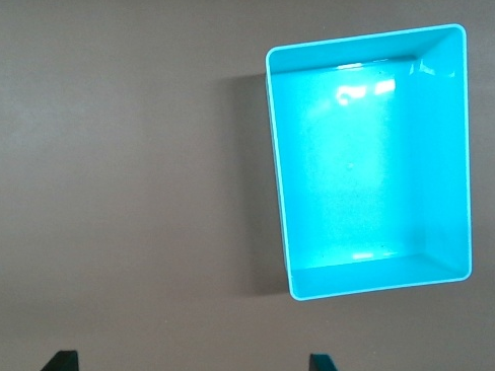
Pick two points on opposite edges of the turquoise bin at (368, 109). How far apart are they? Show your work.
Actual size: about 32.1 cm
Opposite edges: (363, 35), (389, 288)
Size in pixels = sqrt((389 - 363)^2 + (288 - 35)^2) = 254 px
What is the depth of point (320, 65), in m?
0.554
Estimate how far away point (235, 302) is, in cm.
62.4
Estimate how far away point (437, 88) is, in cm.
52.0
